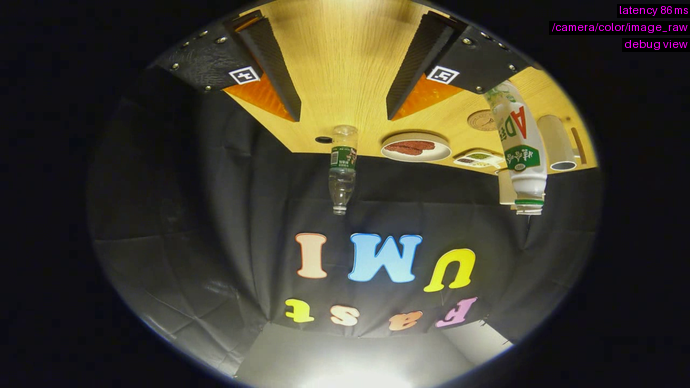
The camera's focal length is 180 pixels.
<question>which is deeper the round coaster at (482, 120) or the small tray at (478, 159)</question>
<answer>The small tray</answer>
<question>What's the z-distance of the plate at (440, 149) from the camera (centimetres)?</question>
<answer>43.3 centimeters</answer>
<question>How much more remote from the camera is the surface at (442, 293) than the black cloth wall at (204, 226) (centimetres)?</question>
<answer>15.9 centimeters</answer>
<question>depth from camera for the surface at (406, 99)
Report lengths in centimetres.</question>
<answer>10.3 centimeters</answer>
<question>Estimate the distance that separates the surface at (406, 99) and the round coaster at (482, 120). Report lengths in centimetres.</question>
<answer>26.3 centimeters</answer>
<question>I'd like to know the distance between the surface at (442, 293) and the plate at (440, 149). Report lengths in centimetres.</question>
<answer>89.3 centimeters</answer>
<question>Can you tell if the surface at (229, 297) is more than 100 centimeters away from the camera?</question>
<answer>Nope</answer>
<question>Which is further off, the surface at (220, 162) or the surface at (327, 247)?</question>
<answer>The surface at (327, 247)</answer>
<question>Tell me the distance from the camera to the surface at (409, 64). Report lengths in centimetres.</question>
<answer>7.3 centimeters</answer>
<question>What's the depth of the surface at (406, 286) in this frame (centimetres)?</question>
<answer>73.2 centimeters</answer>
